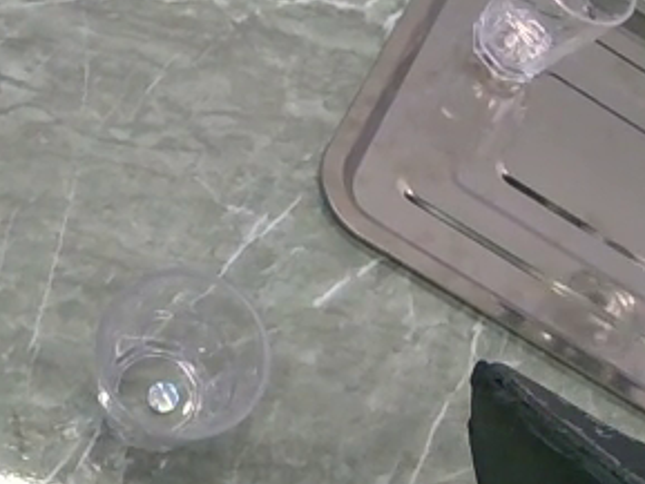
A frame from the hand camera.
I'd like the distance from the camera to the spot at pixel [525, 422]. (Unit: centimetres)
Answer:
The depth is 12.1 centimetres.
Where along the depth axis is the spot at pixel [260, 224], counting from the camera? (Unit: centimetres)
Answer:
42.4 centimetres from the camera.
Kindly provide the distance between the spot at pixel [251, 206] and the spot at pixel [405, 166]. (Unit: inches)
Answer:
I'd say 3.6 inches.
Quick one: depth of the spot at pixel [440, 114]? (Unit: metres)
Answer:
About 0.489 metres from the camera.
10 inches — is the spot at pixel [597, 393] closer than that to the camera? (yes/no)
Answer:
no
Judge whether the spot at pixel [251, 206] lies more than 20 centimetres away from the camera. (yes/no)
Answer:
yes
